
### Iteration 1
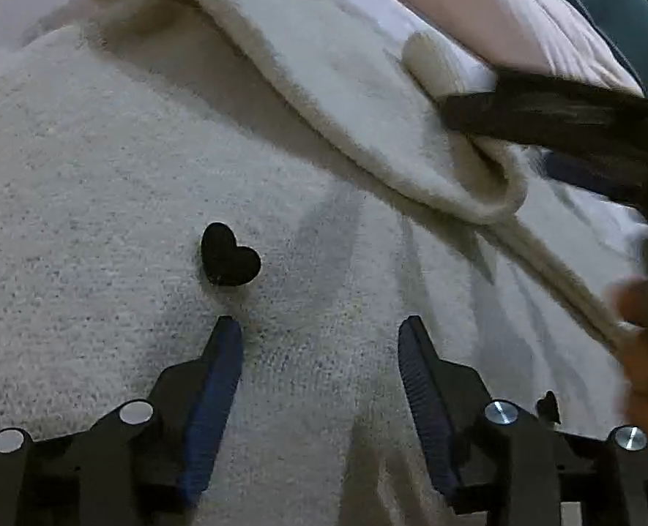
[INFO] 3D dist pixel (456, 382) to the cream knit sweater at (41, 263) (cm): 10
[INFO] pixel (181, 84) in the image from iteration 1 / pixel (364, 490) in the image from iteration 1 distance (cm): 15

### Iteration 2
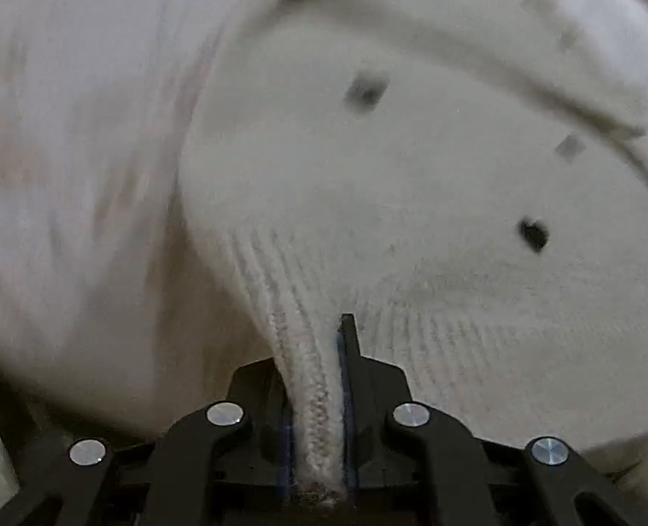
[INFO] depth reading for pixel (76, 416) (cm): 17
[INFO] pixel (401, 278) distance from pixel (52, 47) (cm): 22
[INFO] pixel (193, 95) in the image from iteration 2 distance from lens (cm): 23
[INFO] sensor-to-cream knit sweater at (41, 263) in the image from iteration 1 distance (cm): 9

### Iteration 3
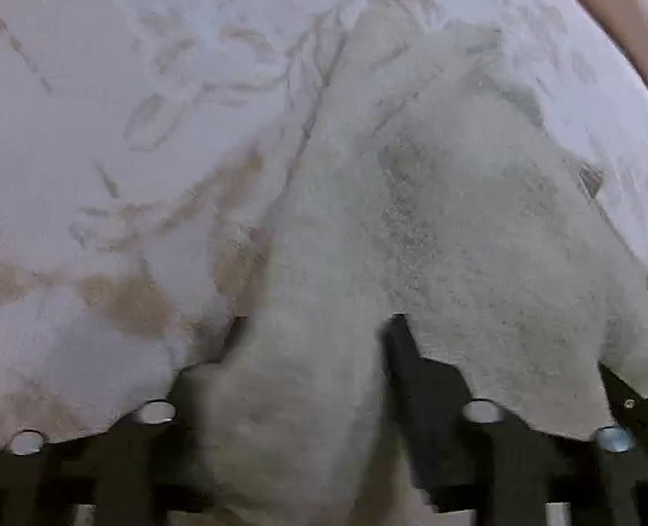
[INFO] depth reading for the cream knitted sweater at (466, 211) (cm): 17
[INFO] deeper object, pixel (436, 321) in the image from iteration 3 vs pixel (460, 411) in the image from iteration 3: pixel (436, 321) in the image from iteration 3
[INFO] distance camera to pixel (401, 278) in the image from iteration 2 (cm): 17
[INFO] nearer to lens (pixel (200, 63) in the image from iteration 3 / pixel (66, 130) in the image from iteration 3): pixel (66, 130) in the image from iteration 3
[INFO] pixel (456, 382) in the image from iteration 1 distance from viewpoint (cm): 9
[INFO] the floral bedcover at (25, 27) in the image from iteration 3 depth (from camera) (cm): 10
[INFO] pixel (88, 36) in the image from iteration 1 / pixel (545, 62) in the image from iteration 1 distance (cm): 84
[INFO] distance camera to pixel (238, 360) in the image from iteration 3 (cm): 11
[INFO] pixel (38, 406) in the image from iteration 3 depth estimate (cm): 9
